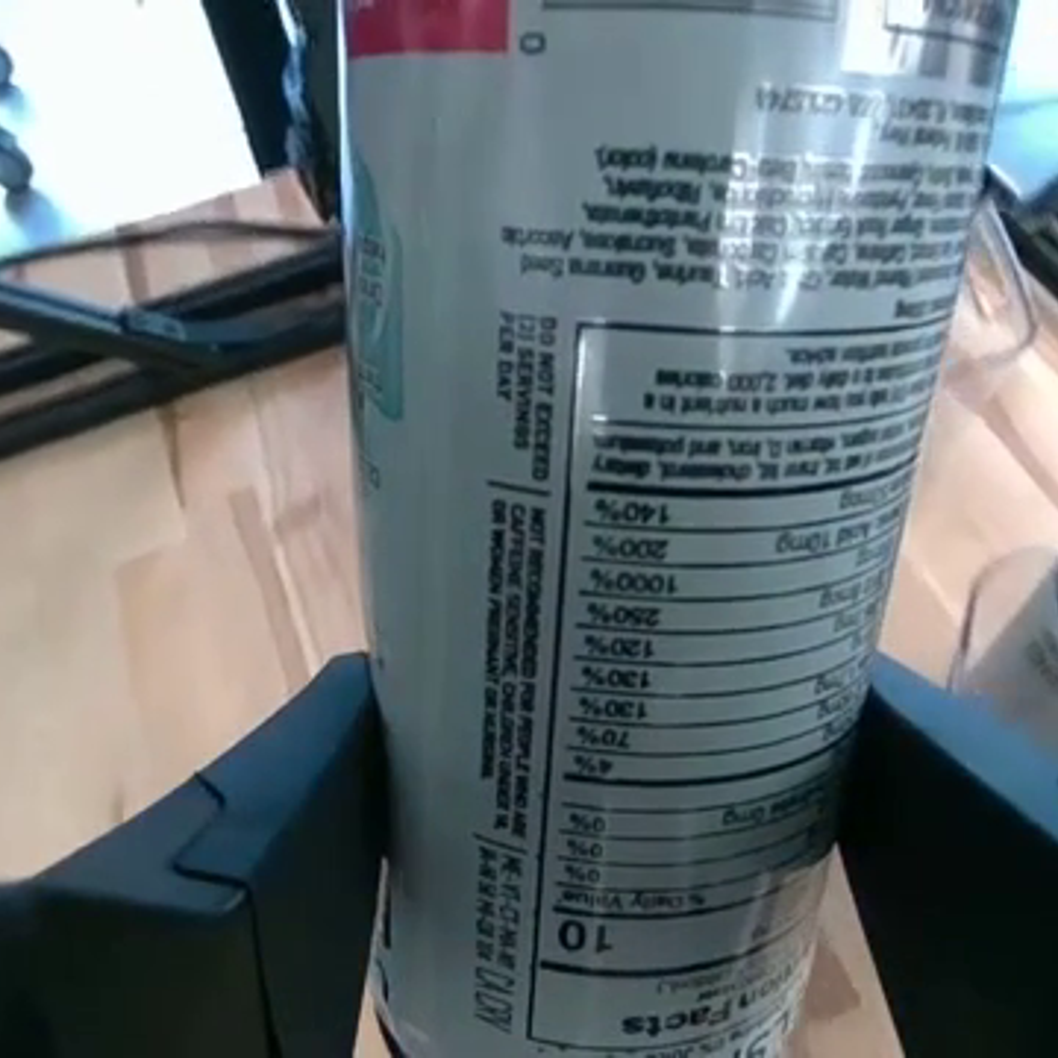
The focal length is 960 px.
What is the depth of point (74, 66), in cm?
213.2
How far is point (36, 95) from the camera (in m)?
2.080
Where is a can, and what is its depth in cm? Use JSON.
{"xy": [665, 177], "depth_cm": 6.4}
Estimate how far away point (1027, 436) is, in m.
0.533
